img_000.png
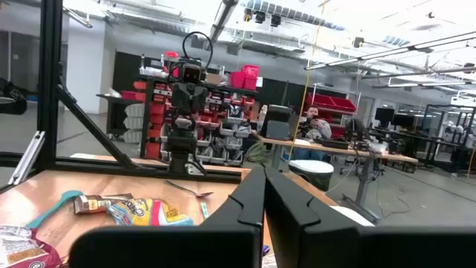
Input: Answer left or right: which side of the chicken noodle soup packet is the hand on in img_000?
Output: right
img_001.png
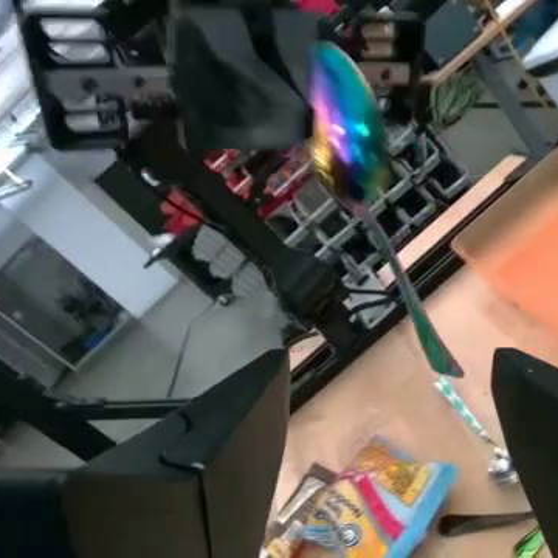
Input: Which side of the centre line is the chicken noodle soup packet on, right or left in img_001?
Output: right
